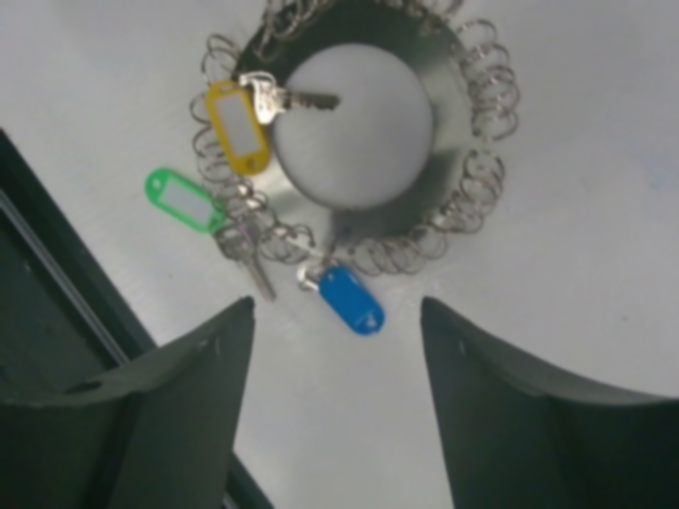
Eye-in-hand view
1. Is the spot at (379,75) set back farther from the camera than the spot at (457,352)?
yes
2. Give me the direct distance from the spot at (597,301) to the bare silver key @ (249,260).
206 millimetres
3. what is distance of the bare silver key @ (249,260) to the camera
244 millimetres
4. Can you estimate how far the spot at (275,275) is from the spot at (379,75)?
124 millimetres
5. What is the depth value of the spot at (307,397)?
265 millimetres
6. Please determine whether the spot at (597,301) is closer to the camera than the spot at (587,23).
no
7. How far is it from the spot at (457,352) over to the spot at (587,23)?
197 millimetres
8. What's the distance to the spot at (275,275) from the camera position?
246 millimetres
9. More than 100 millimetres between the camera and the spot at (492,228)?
yes
